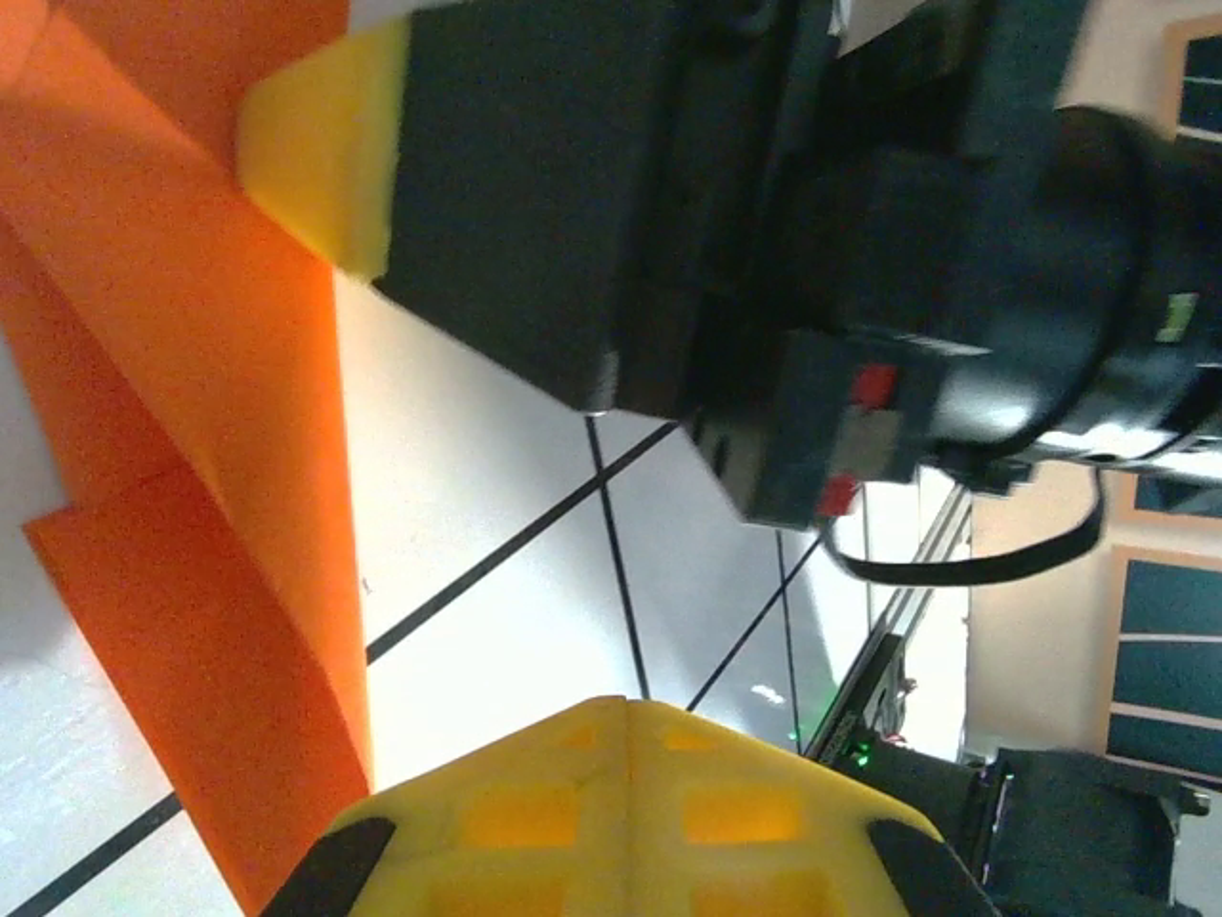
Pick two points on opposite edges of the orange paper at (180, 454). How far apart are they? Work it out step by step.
True size: about 4.5 cm
Edges: (58, 458), (345, 449)
Apparent size = sqrt((345 - 58)^2 + (458 - 449)^2) = 287 px
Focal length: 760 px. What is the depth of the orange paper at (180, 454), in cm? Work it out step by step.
Depth = focal length * true size / apparent size = 760 * 4.5 / 287 = 11.9 cm
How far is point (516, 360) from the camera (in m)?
0.105
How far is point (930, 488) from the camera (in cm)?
50.2
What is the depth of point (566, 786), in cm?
7.1
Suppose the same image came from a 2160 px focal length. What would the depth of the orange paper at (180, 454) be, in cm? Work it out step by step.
Depth = focal length * true size / apparent size = 2160 * 4.5 / 287 = 33.9 cm
